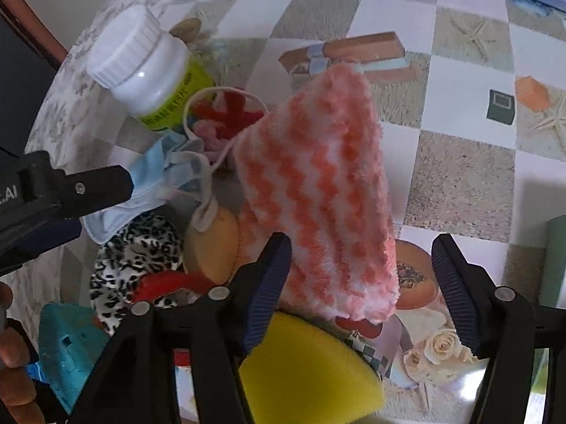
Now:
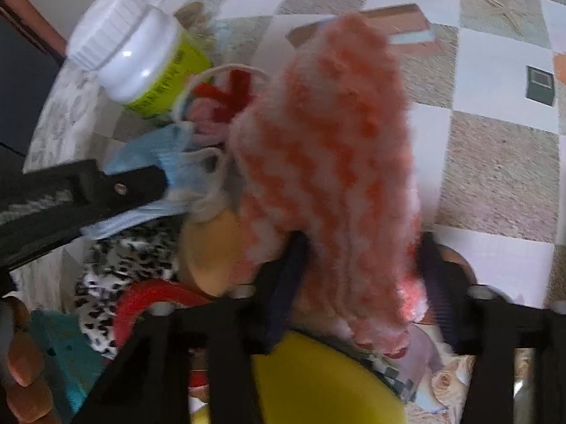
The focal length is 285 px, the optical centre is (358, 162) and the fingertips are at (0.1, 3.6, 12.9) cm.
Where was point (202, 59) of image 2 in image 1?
[207, 80]
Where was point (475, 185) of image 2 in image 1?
[438, 193]
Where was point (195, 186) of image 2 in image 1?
[199, 193]
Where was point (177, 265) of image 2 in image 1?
[182, 259]
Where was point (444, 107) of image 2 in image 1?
[413, 127]
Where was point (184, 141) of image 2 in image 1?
[191, 155]
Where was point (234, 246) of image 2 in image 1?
[235, 243]
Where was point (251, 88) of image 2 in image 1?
[248, 110]
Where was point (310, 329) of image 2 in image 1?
[300, 315]
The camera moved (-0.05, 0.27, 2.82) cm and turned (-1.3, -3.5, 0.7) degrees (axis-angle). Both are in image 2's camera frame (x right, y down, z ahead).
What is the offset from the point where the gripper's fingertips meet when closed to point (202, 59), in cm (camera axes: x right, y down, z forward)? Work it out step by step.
In image 1: (207, 80)
Lens distortion: large, but it has little effect on this depth
Corrected for the turn = (207, 80) rotated by (1.3, 3.5, -0.7) degrees = (227, 77)
Parallax in x = 227 - 202 = 25 px
Pixels from centre = 227 - 358 = -131 px
Depth = (focal length * move right - pixels from centre * move ahead) / parallax = (285 * (-0.05) - (-131) * 2.82) / 25 = (-14.25 - (-369.42)) / 25 = 355.17 / 25 = 14.2 cm
Right of the camera ~ -9.2 cm
Down from the camera ~ -6.1 cm
Offset = (right, down, depth) - fingertips = (-9.2, -6.1, 14.2) - (0.1, 3.6, 12.9) = (-9.3, -9.7, 1.3) cm
Would the fingertips close on that exact spot? no
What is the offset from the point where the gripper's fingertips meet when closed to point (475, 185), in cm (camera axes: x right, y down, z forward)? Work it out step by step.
In image 1: (438, 193)
Lens distortion: too large to triangulate
Depth ~ 12.9 cm
Right of the camera ~ 5.7 cm
Down from the camera ~ 1.1 cm
Offset = (right, down, depth) - fingertips = (5.7, 1.1, 12.9) - (0.1, 3.6, 12.9) = (5.6, -2.5, 0.0) cm
Would the fingertips close on that exact spot? no
